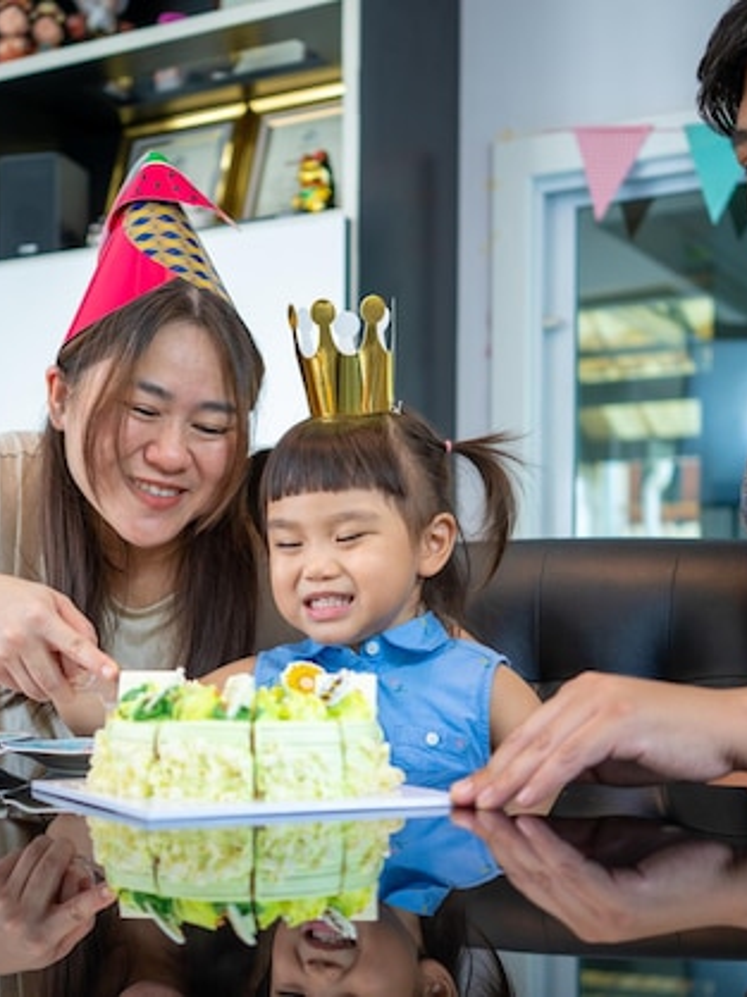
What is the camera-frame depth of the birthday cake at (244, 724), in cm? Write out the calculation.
Edges: (85, 781), (400, 773)
Physical size across the view ~ 18.3 cm
Size in pixels = sqrt((400 - 85)**2 + (781 - 773)**2) = 315 px
Focal length ~ 1470 px
Distance from the camera = focal length * physical size / size in pixels = 1470 * 18.3 / 315 = 85.4 cm
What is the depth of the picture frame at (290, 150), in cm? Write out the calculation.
Edges: (294, 108), (294, 212)
Physical size across the view ~ 23.6 cm
Size in pixels = 212 - 108 = 104 px
Distance from the camera = focal length * physical size / size in pixels = 1470 * 23.6 / 104 = 333.6 cm
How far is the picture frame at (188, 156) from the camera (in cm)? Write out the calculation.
Edges: (126, 151), (231, 151)
Physical size across the view ~ 25.0 cm
Size in pixels = 231 - 126 = 105 px
Distance from the camera = focal length * physical size / size in pixels = 1470 * 25.0 / 105 = 350.0 cm
